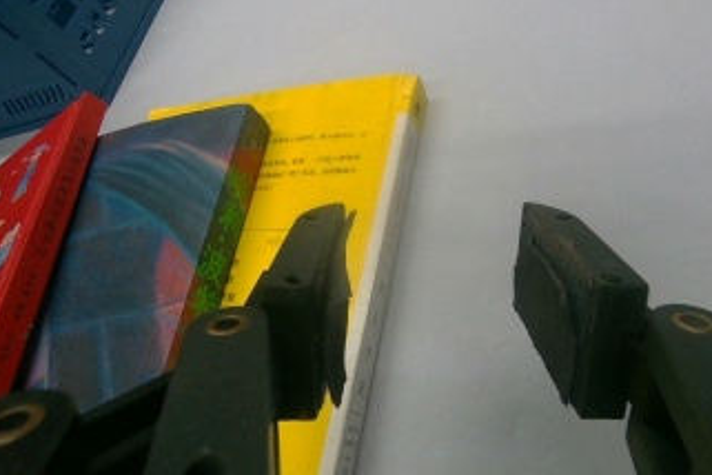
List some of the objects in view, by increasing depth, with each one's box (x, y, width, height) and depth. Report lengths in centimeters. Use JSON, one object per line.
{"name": "dark blue book", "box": [24, 104, 244, 307], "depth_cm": 17.3}
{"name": "yellow book", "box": [151, 75, 275, 400], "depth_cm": 18.1}

